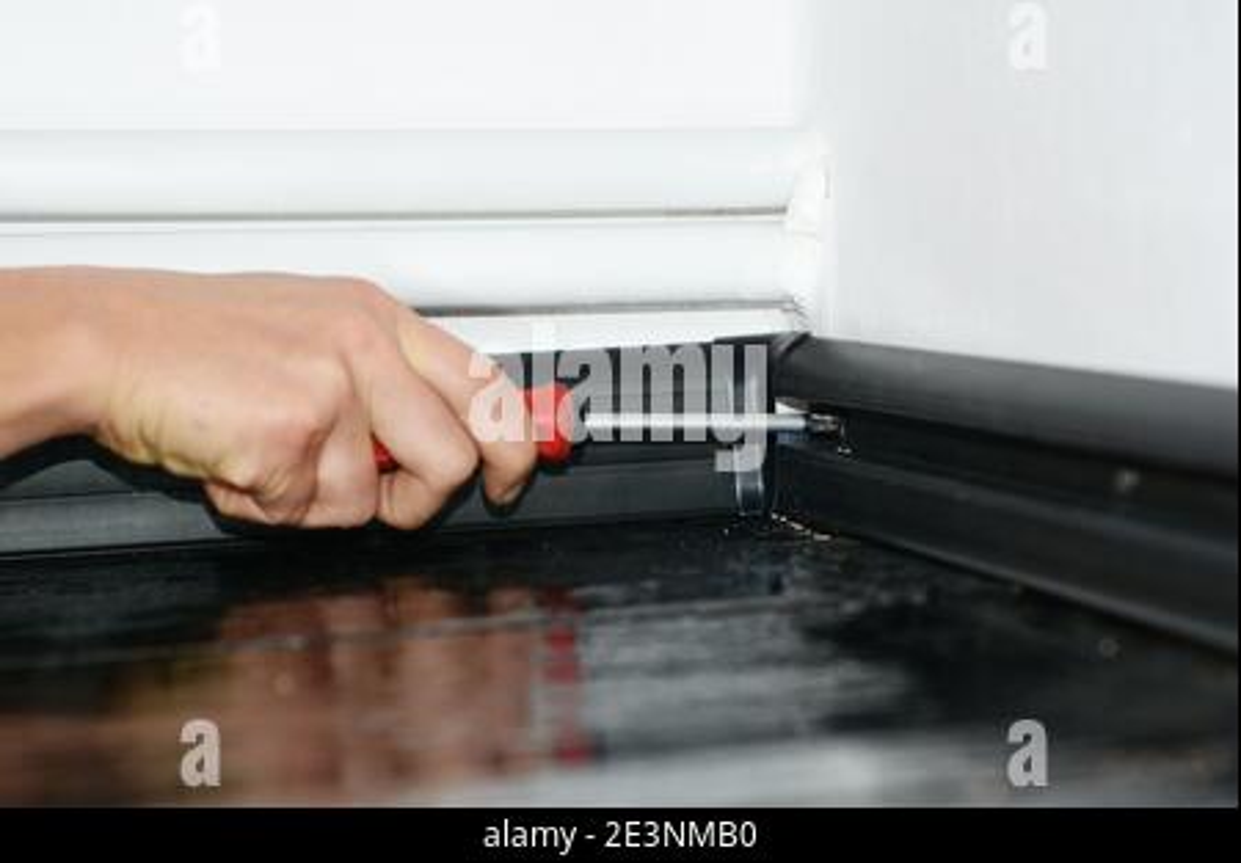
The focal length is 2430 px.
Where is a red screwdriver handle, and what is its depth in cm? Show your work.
Position in the image: (541, 420)
Opposite edges: (376, 461), (572, 414)
Size in the image = √((572 - 376)² + (461 - 414)²) = 202 px
Actual size ≈ 7.1 cm
Distance = focal length · actual size / size in the image = 2430 · 7.1 / 202 = 85.4 cm
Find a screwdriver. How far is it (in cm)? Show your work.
Position in the image: (597, 423)
Opposite edges: (376, 445), (828, 417)
Size in the image = √((828 - 376)² + (445 - 417)²) = 453 px
Actual size ≈ 15.9 cm
Distance = focal length · actual size / size in the image = 2430 · 15.9 / 453 = 85.3 cm
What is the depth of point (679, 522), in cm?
91.2
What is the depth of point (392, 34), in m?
0.973
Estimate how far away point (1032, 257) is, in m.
0.841
